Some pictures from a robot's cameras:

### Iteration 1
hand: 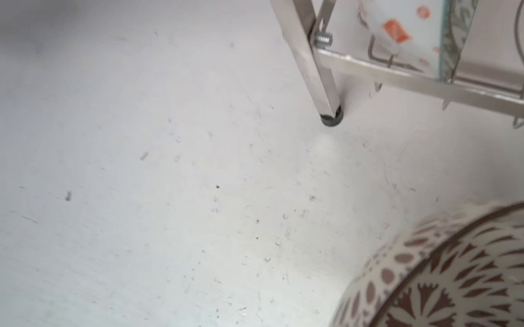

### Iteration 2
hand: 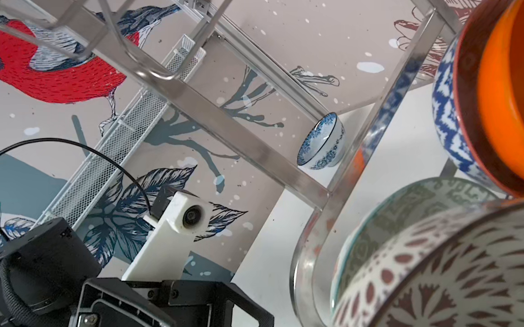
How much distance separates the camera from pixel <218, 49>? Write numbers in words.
eighty-one centimetres
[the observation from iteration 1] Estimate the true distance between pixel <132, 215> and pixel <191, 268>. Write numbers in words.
six centimetres
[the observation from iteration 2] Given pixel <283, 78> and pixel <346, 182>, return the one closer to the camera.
pixel <346, 182>
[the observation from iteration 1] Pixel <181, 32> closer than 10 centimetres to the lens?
nope
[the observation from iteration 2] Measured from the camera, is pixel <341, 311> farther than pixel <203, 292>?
nope
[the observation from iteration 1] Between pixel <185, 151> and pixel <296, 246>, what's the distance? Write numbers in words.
eleven centimetres
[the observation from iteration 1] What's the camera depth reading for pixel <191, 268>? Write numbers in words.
twenty-two centimetres
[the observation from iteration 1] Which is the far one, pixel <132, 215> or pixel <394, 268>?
pixel <132, 215>
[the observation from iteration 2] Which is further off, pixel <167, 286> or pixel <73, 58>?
pixel <73, 58>
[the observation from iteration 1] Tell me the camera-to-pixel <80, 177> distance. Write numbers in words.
twenty-eight centimetres
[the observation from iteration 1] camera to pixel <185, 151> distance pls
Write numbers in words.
twenty-five centimetres
